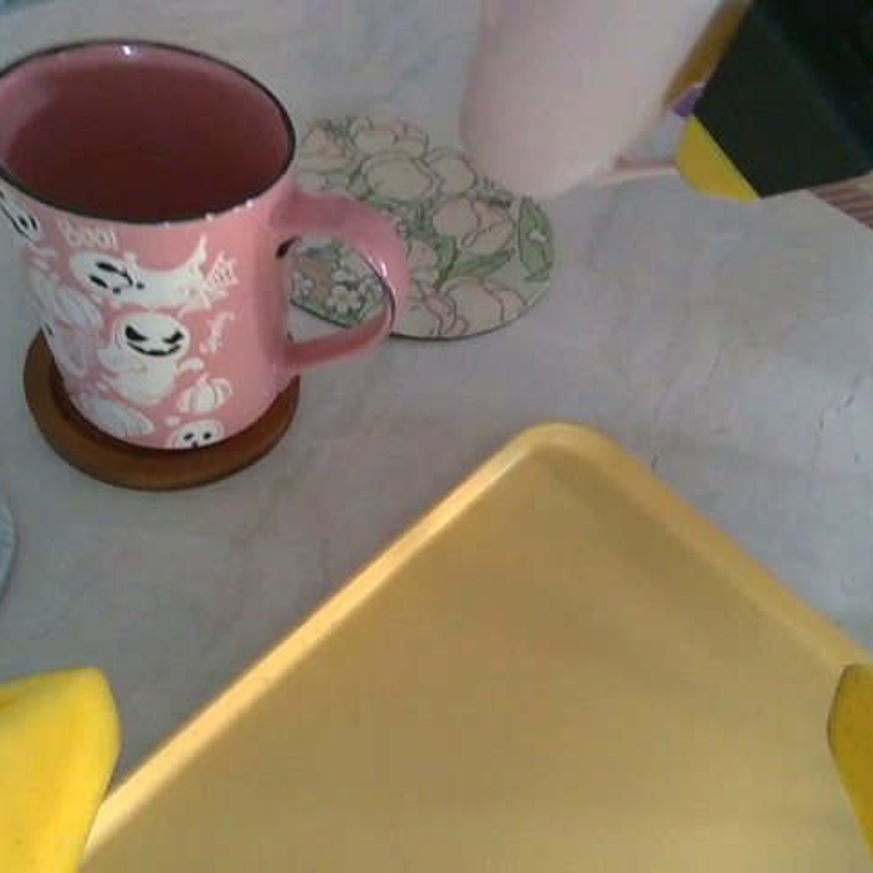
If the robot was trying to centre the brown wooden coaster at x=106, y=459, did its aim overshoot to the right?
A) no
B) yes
B
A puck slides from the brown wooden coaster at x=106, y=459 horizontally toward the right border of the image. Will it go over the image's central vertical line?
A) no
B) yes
B
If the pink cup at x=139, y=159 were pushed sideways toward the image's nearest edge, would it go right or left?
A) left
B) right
A
